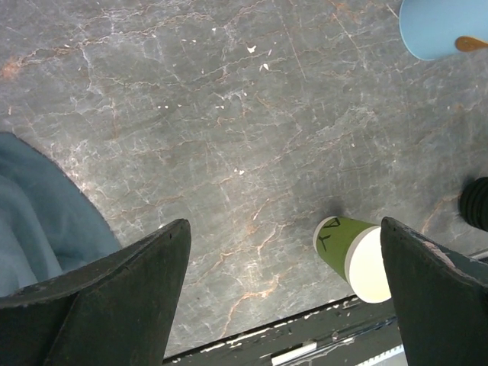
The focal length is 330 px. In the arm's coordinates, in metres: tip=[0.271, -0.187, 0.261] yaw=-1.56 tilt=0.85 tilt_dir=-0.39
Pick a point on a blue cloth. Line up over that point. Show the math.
Blue cloth: at (34, 230)
Going straight down, the gripper lands at: (196, 178)
Error right in the picture ≈ -0.137 m
Error up in the picture ≈ -0.029 m
Picture right, in the arm's axes = (cos(yaw), sin(yaw)) = (cos(-1.56), sin(-1.56)) = (0.011, -1.000)
Picture up, in the arm's axes = (-sin(yaw), cos(yaw)) = (1.000, 0.011)
Move = error right × picture right + error up × picture up = -0.137 × (0.011, -1.000) + (-0.029) × (1.000, 0.011) = (-0.031, 0.137) m
New position = tip + move = (0.271, -0.187) + (-0.031, 0.137) = (0.240, -0.050) m
Distance to move = √((-0.031)² + 0.137²) = 0.140 m
Already lined up (within 0.02 m)? 0.140 ≥ 0.02, so no
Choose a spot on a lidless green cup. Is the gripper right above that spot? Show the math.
Lidless green cup: at (346, 236)
Going straight down, the gripper lands at: (196, 178)
Error right in the picture ≈ 0.153 m
Error up in the picture ≈ -0.069 m
Picture right, in the arm's axes = (cos(yaw), sin(yaw)) = (cos(-1.56), sin(-1.56)) = (0.011, -1.000)
Picture up, in the arm's axes = (-sin(yaw), cos(yaw)) = (1.000, 0.011)
Move = error right × picture right + error up × picture up = 0.153 × (0.011, -1.000) + (-0.069) × (1.000, 0.011) = (-0.067, -0.154) m
New position = tip + move = (0.271, -0.187) + (-0.067, -0.154) = (0.204, -0.341) m
Distance to move = √((-0.067)² + (-0.154)²) = 0.168 m
Lined up (within 0.02 m)? 0.168 ≥ 0.02, so no
